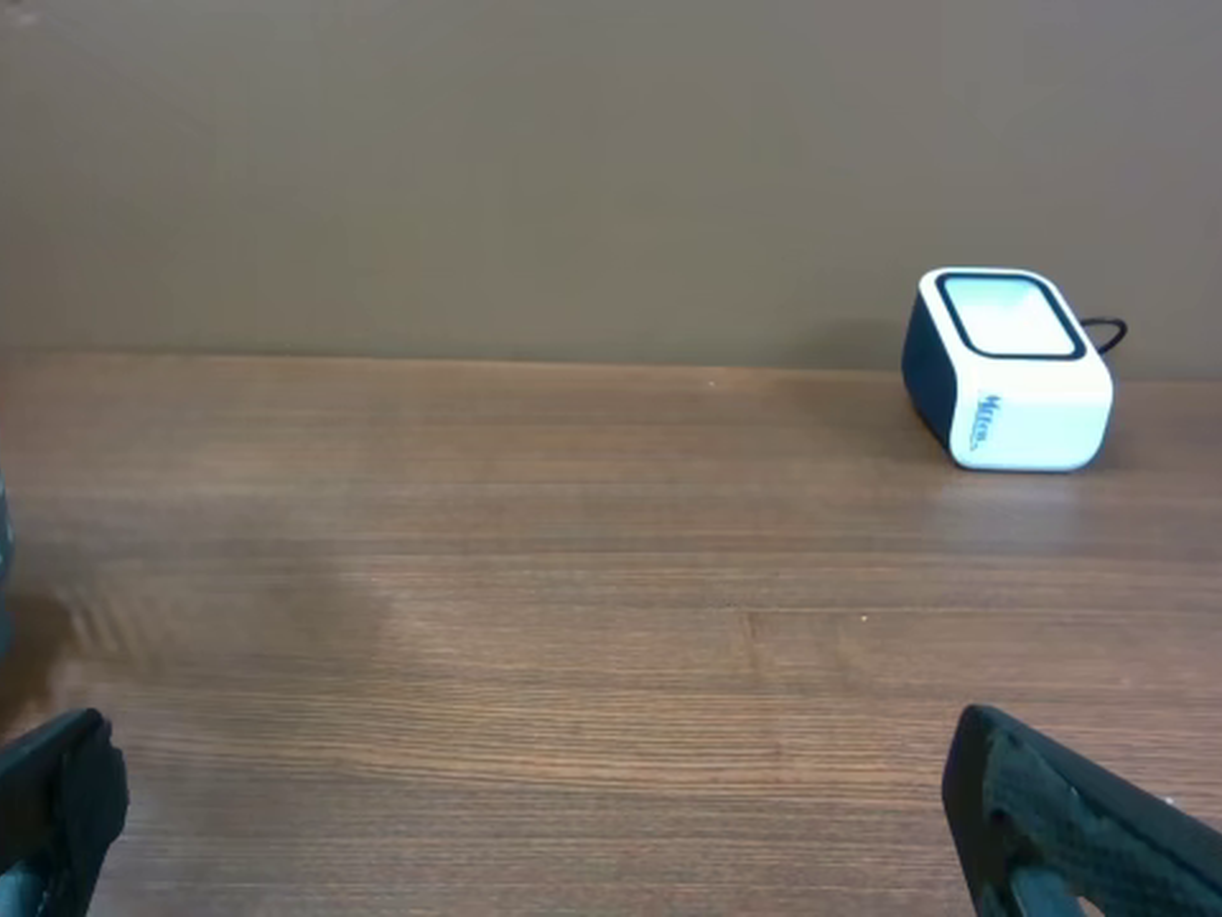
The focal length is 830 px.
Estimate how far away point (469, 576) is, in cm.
39.5
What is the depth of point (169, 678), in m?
0.334
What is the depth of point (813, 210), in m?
0.578
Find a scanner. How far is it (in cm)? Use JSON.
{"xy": [1011, 375], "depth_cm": 46.5}
